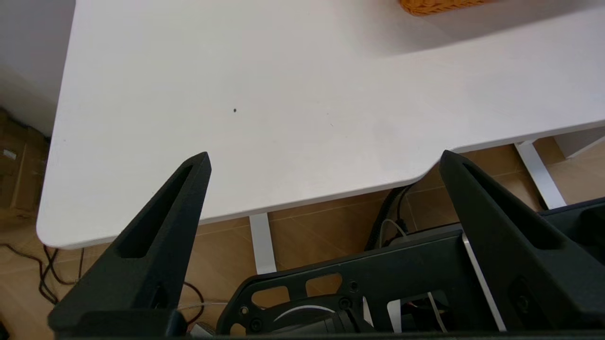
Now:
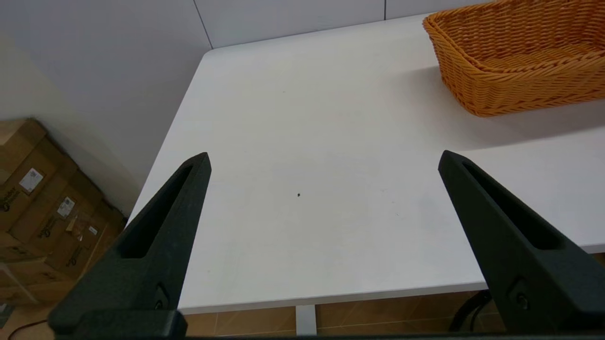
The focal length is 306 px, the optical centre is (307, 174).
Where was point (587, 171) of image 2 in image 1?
[499, 72]
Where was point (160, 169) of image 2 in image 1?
[76, 89]
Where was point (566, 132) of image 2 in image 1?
[489, 33]
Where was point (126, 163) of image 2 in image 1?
[26, 74]
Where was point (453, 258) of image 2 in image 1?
[381, 161]
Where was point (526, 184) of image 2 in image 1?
[448, 88]
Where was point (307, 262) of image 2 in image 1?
[252, 176]
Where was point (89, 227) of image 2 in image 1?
[3, 152]
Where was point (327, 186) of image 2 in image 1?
[265, 99]
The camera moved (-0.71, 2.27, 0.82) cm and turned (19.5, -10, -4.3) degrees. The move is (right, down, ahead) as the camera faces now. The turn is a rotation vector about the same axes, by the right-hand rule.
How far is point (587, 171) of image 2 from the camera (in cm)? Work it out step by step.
Same point in image 1: (499, 72)
Lens distortion: small
Without the rotation = (499, 72) rotated by (-19.5, 10, 4.3) degrees = (575, 191)
Disparity in y = 191 − 171 = 20 px
Pixels from centre = 191 − 174 = 17 px
Depth = (focal length × move down − pixels from centre × move ahead) ÷ disparity = (306 × 2.27 − 17 × 0.82) ÷ 20 = (694.62 − 13.94) ÷ 20 = 680.68 ÷ 20 = 34.0 cm
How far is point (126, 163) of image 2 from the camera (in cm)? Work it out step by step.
Same point in image 1: (26, 74)
Lens distortion: small
Without the rotation = (26, 74) rotated by (-19.5, 10, 4.3) degrees = (126, 172)
Disparity in y = 172 − 163 = 9 px, too small to triangulate
Estimated depth ≈ 89.2 cm
